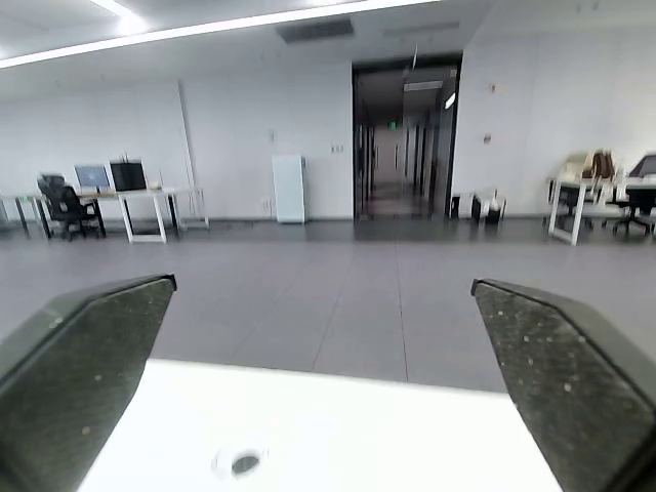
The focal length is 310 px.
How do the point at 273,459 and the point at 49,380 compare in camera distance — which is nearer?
the point at 49,380

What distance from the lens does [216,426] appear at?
0.35 metres

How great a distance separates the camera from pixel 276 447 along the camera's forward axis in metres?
0.32

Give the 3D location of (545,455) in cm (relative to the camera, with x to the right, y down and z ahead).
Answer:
(4.7, 4.2, 6.7)

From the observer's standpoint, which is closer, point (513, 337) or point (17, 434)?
point (17, 434)

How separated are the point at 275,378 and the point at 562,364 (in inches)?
15.68

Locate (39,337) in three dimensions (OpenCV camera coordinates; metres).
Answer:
(-0.050, 0.013, 0.054)

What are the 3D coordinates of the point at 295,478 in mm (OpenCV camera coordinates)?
(-29, 200, 289)

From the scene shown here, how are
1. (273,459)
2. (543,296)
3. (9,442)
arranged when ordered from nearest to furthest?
(9,442) → (543,296) → (273,459)

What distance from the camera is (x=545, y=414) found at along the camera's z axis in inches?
2.62

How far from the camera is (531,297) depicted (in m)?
0.07

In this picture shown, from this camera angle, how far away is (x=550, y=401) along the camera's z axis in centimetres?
6.5

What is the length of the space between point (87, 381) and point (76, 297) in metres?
0.02

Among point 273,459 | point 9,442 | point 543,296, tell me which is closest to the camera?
point 9,442

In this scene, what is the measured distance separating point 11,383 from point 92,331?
1.8 cm

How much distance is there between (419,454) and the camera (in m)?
0.30

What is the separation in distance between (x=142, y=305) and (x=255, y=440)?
302mm

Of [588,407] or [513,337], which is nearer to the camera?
[588,407]

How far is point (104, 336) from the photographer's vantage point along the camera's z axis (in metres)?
0.07

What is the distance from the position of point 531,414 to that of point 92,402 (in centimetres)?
9.5

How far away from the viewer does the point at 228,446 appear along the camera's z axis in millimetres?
321

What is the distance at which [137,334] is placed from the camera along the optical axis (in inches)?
3.18

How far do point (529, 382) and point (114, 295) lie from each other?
9.8 cm
